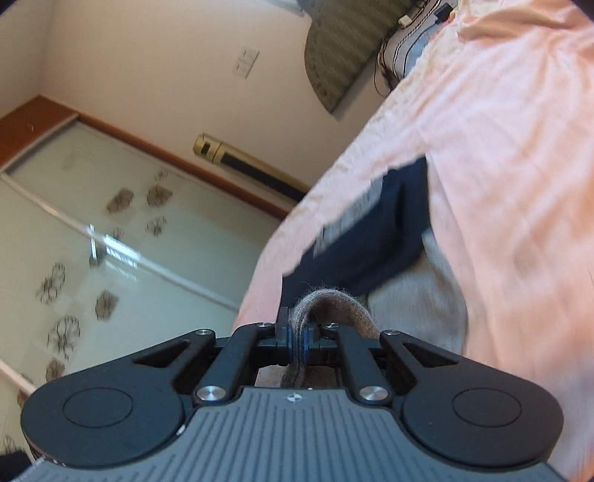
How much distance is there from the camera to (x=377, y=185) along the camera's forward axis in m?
0.422

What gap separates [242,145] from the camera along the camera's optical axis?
4.858 feet

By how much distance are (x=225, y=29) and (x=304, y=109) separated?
2.007 feet

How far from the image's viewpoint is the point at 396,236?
0.985 ft

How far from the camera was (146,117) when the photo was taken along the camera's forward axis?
55.48 inches

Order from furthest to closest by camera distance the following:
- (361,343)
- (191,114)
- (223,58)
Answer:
(191,114) > (223,58) > (361,343)

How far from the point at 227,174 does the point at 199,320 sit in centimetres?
95.1

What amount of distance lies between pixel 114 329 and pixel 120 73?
57.93 inches

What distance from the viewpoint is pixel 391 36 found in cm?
84.4

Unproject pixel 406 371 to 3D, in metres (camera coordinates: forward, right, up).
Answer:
(0.064, 0.031, -0.033)

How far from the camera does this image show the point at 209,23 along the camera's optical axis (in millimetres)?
1024

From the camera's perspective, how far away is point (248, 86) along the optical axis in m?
1.248

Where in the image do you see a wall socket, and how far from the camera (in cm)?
(244, 61), 115.9 cm

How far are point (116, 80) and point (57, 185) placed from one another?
74.6cm

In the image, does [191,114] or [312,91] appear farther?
[191,114]

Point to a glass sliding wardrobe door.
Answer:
(111,241)

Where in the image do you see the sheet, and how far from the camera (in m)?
(501, 148), 0.195 m

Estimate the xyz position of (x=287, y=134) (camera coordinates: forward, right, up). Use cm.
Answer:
(140.3, -2.4, 60.2)

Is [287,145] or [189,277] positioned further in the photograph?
[287,145]

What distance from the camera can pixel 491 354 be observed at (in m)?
0.139
